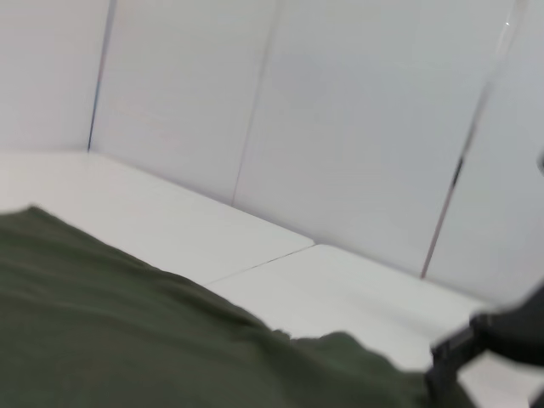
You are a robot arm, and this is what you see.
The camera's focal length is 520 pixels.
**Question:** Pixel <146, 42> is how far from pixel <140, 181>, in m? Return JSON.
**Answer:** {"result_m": 0.292}

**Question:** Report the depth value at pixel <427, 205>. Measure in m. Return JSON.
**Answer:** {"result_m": 0.837}

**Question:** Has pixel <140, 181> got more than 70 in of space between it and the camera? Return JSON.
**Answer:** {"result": false}

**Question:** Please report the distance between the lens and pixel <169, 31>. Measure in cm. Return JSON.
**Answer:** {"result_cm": 105.1}

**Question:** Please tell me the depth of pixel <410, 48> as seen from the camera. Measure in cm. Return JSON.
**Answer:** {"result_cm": 82.7}

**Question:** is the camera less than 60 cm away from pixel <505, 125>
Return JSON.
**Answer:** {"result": false}

